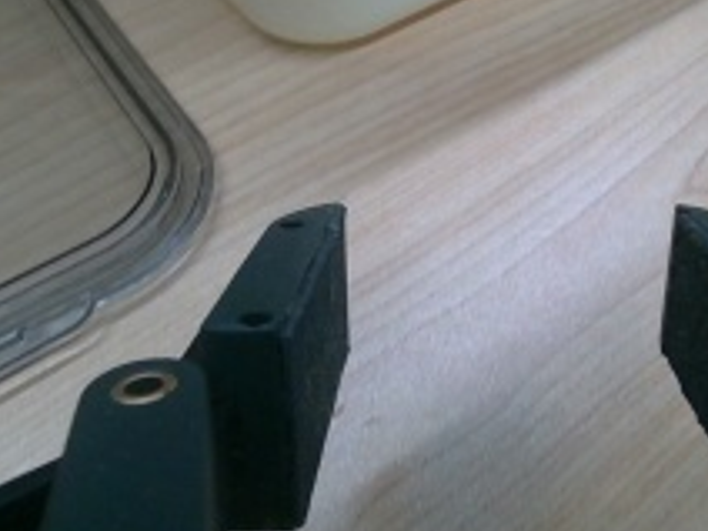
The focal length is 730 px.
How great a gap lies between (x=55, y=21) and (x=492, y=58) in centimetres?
11.9

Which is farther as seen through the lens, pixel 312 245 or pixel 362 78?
pixel 362 78

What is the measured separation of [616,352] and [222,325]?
85 millimetres

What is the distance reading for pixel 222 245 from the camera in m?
0.155

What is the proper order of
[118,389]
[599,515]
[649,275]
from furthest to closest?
[649,275], [599,515], [118,389]

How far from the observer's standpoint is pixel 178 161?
164 millimetres

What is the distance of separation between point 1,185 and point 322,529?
0.106m

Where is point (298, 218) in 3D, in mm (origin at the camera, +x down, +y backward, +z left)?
(-6, -99, 7)

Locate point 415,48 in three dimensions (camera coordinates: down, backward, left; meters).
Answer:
(-0.057, -0.186, -0.016)

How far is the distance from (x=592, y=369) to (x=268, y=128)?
0.305ft

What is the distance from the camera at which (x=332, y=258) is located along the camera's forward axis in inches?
3.66

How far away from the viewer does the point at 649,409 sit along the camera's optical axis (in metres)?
0.124

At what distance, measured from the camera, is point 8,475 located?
13.1 cm

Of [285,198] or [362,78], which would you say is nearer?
[285,198]

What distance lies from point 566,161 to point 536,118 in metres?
0.015

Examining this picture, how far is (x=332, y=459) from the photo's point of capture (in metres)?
0.127

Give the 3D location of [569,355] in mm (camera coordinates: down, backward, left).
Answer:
(17, -132, -40)

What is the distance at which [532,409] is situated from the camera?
0.127 meters

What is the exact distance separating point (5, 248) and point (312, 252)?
0.097m

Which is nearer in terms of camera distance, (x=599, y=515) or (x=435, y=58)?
(x=599, y=515)

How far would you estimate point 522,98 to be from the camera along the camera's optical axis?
17.2 centimetres

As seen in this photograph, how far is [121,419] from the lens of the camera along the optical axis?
0.217 ft

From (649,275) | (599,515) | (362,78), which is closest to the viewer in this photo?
(599,515)
